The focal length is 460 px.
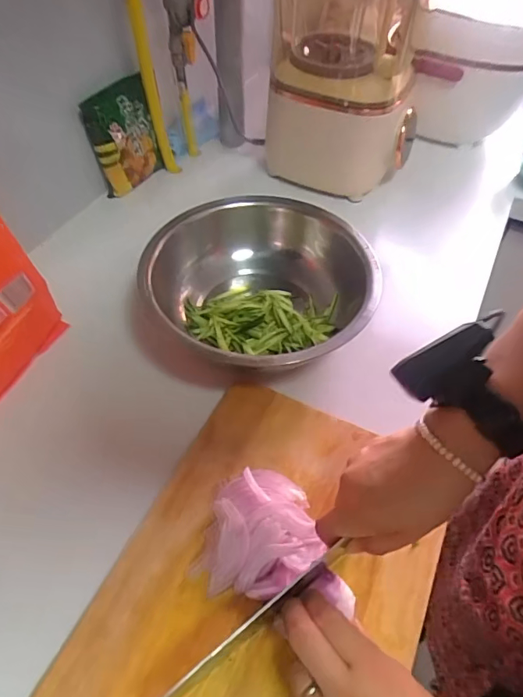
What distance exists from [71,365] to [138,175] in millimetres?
367

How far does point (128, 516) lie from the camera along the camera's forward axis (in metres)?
0.547

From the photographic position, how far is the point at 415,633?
1.248 feet

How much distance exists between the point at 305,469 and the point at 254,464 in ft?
0.172

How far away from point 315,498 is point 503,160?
1.163 meters

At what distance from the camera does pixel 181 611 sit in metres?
0.384

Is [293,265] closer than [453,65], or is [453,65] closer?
[293,265]

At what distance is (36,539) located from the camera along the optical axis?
51.4 centimetres

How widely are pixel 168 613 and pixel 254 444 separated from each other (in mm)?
170

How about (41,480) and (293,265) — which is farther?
(293,265)

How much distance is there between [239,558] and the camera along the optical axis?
1.276 feet

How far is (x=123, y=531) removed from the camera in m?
0.547

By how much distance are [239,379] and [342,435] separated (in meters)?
0.136

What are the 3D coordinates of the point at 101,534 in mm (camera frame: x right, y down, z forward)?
(-187, 218, 544)

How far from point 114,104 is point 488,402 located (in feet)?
2.158

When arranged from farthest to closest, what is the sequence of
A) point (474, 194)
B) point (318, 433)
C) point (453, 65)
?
point (474, 194) > point (453, 65) > point (318, 433)

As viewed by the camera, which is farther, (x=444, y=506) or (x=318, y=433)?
(x=318, y=433)

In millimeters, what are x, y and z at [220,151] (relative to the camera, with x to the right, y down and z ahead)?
(-78, -377, 888)

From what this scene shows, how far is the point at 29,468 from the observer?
51.8 cm

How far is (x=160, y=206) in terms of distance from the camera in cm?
81.6

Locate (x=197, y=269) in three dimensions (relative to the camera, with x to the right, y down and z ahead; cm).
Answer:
(-8.6, -10.5, 61.7)

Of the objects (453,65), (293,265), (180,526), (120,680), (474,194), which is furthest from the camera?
(474,194)

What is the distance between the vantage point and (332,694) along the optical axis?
0.288 m
